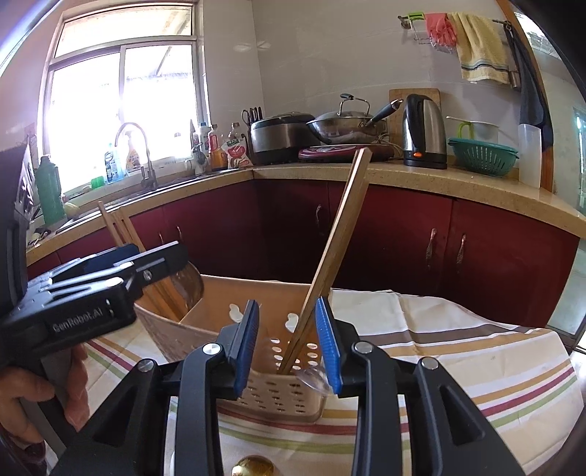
How far back from the lens is the spot at pixel <242, 205>? No need to be exact.
86cm
The spot at pixel <190, 223> is how far from the camera? No need to be exact.
73cm
Q: distance between the spot at pixel <399, 333> and the spot at pixel <202, 209>? No need to be exact.
71cm
Tell me how far into the scene the spot at pixel <202, 209> sits, measured from the camera. No need to be exact.
75cm
Estimate, in the real 3D scene, the distance from the spot at pixel <197, 93> to the spot at pixel <225, 118>. No need to be exact.
30cm
Who is nearer to the camera, the spot at pixel <399, 333> or the spot at pixel <197, 93>?
The spot at pixel <399, 333>
How far does the spot at pixel <225, 118> lie from the point of view of this shot? No need to be exact.
127cm
How far is the spot at pixel <212, 81> to the spot at pixel <242, 205>? No need to be exact.
101cm
